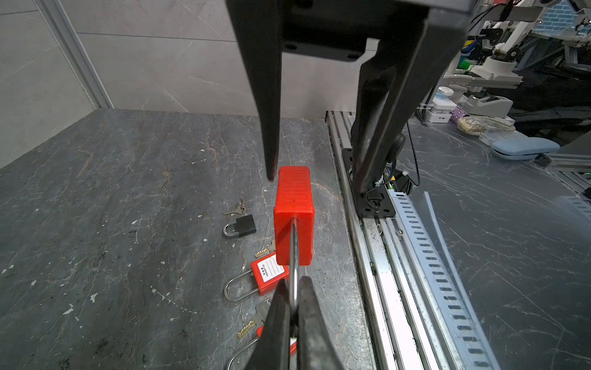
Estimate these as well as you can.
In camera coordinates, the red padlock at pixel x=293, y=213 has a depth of 0.101 meters.
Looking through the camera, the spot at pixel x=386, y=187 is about 0.444 meters away.
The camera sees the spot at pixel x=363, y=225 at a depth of 0.372 meters.
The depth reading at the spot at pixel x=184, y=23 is 0.562 meters.
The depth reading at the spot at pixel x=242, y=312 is 0.263 meters.
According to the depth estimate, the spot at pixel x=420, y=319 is 0.266 meters from the camera.
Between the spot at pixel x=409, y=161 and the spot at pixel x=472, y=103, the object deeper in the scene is the spot at pixel x=472, y=103.
